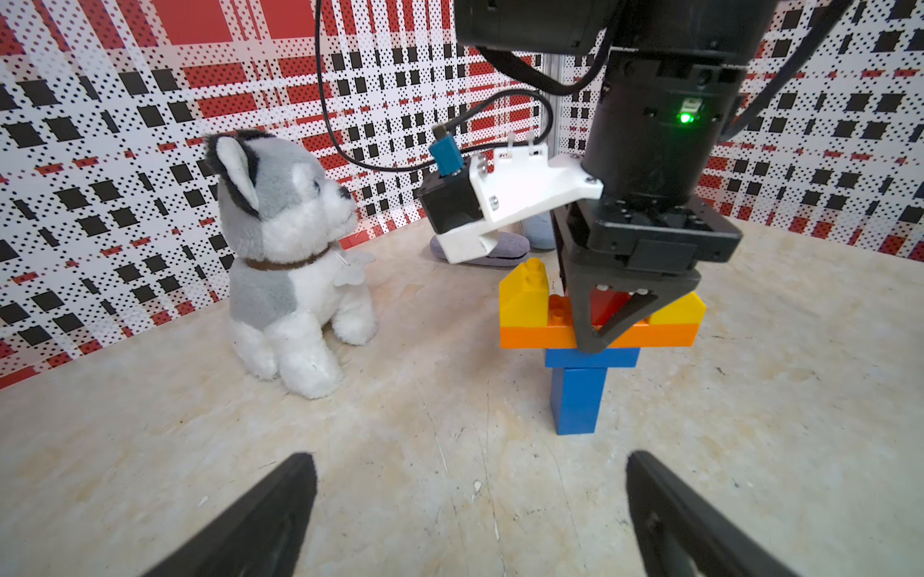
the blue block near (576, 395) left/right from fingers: 8.5cm to the right
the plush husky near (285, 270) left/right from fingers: 17.2cm to the left
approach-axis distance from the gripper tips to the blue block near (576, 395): 12.7cm
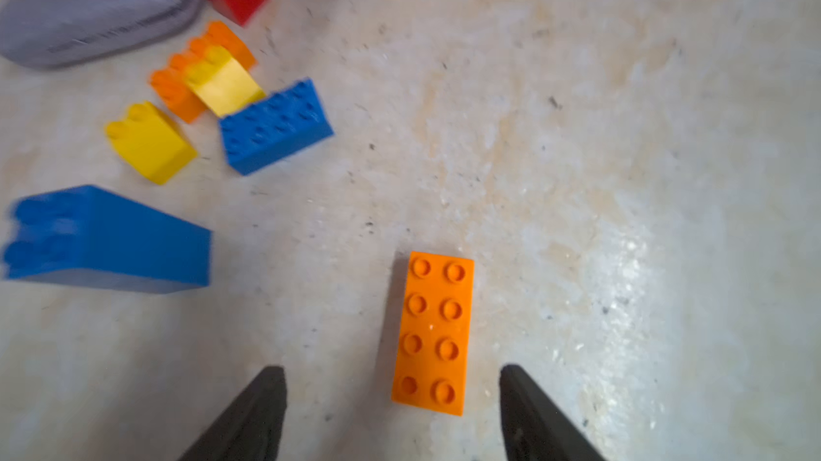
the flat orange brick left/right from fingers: 2.0cm to the right
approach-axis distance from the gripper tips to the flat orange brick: 4.5cm
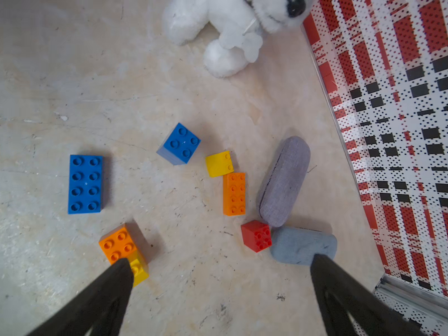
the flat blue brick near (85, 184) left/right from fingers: 15.9cm to the left
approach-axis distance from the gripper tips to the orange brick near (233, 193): 18.7cm
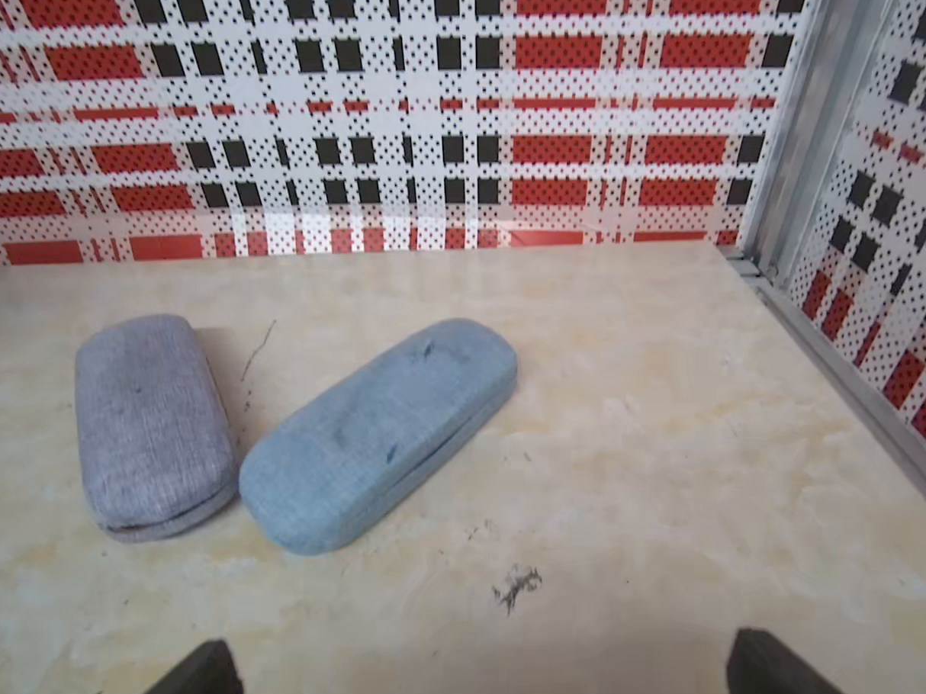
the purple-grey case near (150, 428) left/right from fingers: 15.6cm to the left
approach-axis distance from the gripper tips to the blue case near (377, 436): 14.5cm
